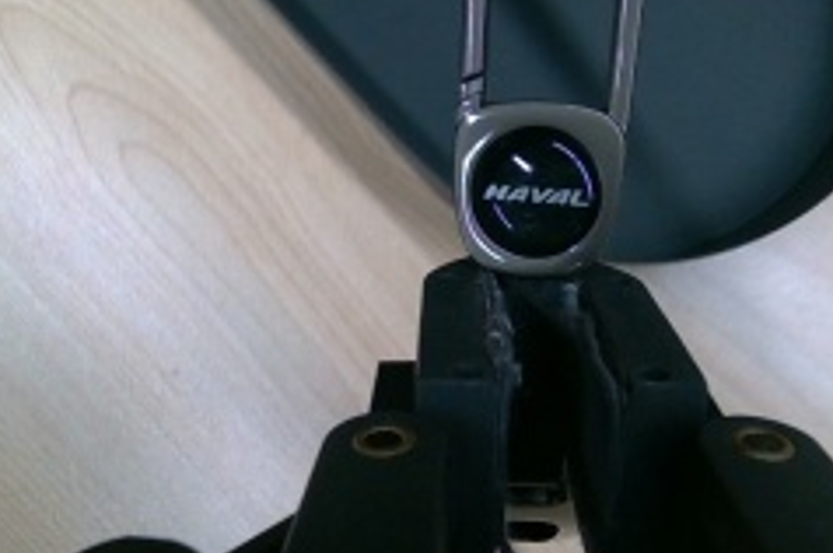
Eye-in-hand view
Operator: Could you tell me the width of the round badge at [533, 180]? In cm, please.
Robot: 1.6 centimetres
